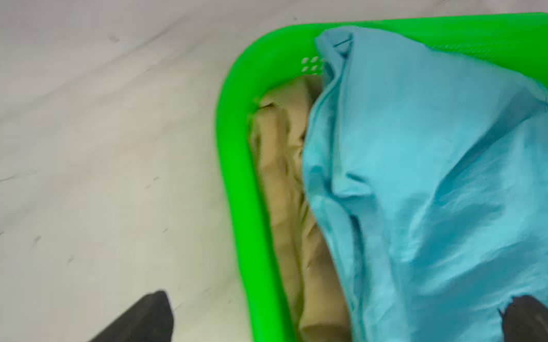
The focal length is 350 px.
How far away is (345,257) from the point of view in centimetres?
21.9

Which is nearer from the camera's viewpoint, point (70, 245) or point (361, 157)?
point (361, 157)

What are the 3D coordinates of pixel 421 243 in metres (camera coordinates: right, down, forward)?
(0.108, 0.049, 0.245)

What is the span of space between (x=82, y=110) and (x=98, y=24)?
0.210 feet

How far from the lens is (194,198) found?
29.1 cm

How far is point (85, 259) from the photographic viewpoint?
274 mm

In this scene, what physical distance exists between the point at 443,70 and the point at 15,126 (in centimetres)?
29.9

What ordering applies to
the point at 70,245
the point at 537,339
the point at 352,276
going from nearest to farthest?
1. the point at 537,339
2. the point at 352,276
3. the point at 70,245

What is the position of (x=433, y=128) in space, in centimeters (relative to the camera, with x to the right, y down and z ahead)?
(11.4, -2.8, 23.1)

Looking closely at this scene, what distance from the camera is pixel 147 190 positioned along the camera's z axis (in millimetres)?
285

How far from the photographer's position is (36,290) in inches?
10.54

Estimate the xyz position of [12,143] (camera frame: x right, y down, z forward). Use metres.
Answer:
(-0.168, -0.020, 0.270)

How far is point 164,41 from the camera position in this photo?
293 mm

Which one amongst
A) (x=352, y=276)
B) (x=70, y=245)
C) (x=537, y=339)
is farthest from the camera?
(x=70, y=245)

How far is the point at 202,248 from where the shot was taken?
0.290m

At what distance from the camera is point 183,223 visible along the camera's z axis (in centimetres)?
28.9

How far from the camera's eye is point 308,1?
1.065 feet

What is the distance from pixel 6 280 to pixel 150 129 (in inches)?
4.63

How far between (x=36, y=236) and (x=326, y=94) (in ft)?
0.678

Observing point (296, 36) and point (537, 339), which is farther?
point (296, 36)

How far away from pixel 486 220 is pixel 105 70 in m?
0.305

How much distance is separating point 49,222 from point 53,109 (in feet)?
0.236
